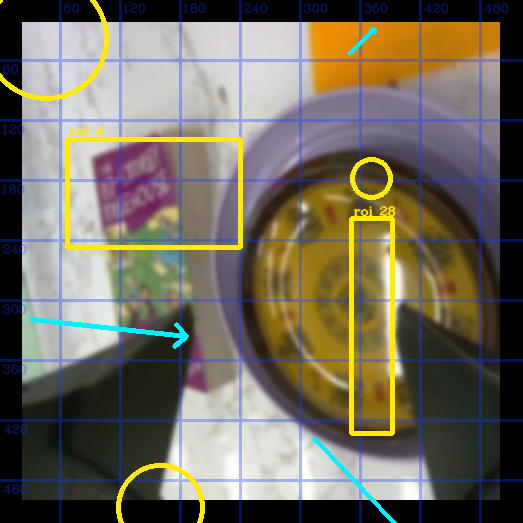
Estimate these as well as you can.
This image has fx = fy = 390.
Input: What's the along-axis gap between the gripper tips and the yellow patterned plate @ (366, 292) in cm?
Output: 4.4 centimetres
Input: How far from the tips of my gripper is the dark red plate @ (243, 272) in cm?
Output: 11.0 centimetres
